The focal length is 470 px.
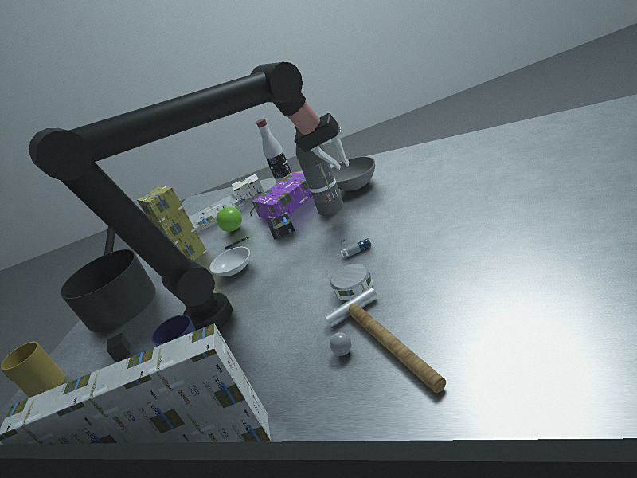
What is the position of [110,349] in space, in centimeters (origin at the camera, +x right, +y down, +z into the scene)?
(-45.9, 24.3, 104.5)

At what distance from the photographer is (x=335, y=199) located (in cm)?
129.3

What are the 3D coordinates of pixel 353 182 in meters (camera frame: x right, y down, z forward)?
(0.097, -0.160, 1.330)

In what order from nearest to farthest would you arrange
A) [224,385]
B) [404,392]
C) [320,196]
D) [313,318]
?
[224,385]
[404,392]
[313,318]
[320,196]

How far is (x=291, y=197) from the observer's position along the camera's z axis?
1.390 metres

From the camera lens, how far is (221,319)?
3.382ft

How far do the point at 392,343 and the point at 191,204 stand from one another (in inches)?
45.53

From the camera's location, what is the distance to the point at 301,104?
1065 mm

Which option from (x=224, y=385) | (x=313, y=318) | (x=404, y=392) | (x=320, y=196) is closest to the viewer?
(x=224, y=385)

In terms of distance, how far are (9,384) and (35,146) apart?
206.1 centimetres

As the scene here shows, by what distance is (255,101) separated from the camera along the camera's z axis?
1.004 meters

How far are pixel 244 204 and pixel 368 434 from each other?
1021mm

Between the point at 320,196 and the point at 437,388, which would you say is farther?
the point at 320,196

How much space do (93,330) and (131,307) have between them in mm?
116

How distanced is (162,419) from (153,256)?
0.356 meters

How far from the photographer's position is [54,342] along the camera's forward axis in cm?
252.4

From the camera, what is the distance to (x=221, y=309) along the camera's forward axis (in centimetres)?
103.3

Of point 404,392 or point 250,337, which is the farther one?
point 250,337

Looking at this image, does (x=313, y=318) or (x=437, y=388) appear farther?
(x=313, y=318)

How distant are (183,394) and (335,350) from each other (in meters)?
0.272

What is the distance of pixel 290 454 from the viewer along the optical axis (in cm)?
46.2

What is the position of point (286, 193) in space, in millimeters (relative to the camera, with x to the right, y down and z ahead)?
(-94, -131, 1381)

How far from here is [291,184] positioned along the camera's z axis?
142.7cm
